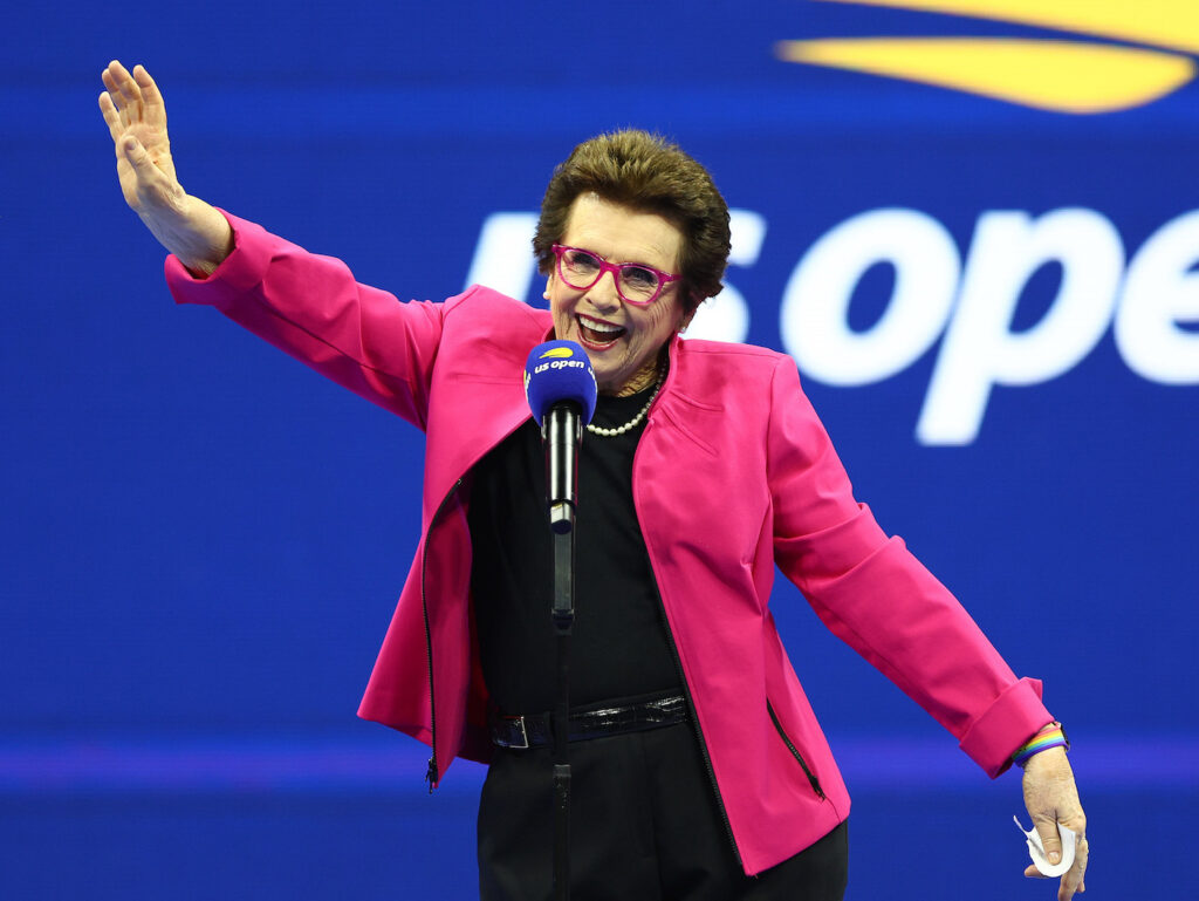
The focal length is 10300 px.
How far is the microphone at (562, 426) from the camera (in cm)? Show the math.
Edge pixels: (534, 346), (568, 530)
Physical size across the line of sight: about 18.8 cm
Size in the image = sqrt((568 - 534)^2 + (530 - 346)^2) = 187 px
Distance from the camera = focal length * physical size / size in the image = 10300 * 18.8 / 187 = 1035.5 cm
